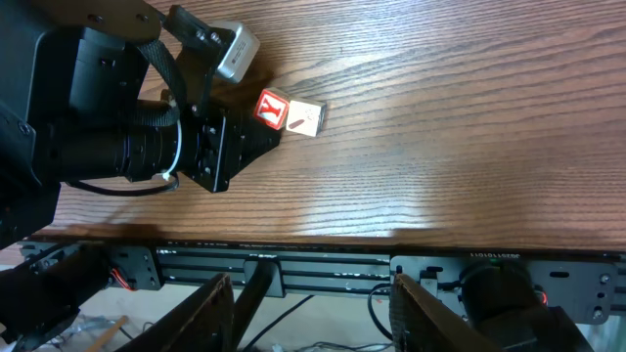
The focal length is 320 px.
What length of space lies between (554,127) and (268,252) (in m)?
0.318

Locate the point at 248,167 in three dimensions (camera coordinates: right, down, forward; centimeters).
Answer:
(-7.1, -0.8, 36.9)

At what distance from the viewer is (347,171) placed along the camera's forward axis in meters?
0.343

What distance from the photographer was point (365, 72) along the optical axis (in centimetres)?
30.7

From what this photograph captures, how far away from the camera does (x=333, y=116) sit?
12.92 inches

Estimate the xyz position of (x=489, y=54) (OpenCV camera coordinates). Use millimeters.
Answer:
(158, -106, 277)

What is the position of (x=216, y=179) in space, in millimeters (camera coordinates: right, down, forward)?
(-74, 4, 250)

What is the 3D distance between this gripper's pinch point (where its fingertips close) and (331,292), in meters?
0.302

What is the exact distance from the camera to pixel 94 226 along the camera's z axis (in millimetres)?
459

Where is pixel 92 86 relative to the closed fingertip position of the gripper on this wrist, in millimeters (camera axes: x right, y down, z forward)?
(-105, -78, 58)

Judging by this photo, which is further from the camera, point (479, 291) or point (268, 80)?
point (268, 80)

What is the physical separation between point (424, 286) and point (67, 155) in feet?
1.059

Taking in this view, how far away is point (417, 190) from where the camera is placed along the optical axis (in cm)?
33.2

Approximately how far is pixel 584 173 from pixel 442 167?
0.123 m

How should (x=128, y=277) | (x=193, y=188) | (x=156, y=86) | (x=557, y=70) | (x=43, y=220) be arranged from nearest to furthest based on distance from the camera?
(x=43, y=220), (x=557, y=70), (x=156, y=86), (x=193, y=188), (x=128, y=277)

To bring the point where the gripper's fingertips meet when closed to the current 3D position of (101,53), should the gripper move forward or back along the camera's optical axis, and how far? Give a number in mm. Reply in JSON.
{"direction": "forward", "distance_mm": 50}

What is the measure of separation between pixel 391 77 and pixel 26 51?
10.39 inches

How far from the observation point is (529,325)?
0.201m

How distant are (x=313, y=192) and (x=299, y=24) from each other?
0.572ft

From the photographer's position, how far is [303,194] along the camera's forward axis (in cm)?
36.4

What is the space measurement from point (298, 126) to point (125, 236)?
12.62 inches

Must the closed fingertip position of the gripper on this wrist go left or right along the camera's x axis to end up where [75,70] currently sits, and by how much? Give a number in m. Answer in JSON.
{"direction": "left", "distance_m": 0.108}

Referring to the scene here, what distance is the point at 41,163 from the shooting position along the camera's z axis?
0.162 metres

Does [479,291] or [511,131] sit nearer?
[479,291]

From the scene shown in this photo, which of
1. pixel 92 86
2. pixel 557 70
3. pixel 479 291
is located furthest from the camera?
pixel 557 70

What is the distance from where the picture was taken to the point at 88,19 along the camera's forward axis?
0.461 ft

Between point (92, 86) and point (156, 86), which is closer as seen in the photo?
point (92, 86)
